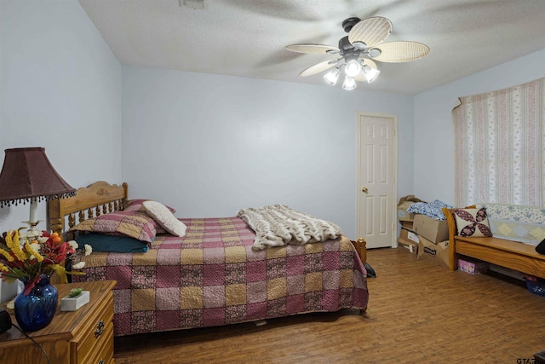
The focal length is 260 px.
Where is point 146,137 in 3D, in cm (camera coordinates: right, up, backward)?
(-165, 58, -337)

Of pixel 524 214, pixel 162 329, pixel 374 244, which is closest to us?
pixel 162 329

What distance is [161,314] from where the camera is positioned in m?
1.84

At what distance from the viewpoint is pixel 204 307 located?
1903 mm

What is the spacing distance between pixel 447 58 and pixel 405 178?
206 cm

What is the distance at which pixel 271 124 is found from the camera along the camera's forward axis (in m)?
3.84

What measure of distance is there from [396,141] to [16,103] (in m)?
4.66

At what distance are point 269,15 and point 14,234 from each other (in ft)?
7.37

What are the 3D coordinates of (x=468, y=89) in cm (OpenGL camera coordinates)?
(278, 130, -363)

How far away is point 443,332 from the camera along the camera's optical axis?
202 cm

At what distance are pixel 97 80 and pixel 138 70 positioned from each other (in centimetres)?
95

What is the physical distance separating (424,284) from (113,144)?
392cm

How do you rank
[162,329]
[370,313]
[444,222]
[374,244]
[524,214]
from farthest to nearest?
[374,244], [444,222], [524,214], [370,313], [162,329]

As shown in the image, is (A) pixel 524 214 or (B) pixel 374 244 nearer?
(A) pixel 524 214

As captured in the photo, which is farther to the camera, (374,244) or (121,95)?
(374,244)

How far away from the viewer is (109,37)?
2.60m

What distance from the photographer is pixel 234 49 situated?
112 inches

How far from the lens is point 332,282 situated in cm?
218

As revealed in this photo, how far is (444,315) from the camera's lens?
2.25 metres

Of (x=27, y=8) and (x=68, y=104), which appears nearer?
(x=27, y=8)

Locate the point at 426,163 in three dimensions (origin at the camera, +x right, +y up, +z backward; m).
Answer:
(2.60, 0.32, -4.34)

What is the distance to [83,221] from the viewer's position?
194 centimetres

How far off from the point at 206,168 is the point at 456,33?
10.4 ft
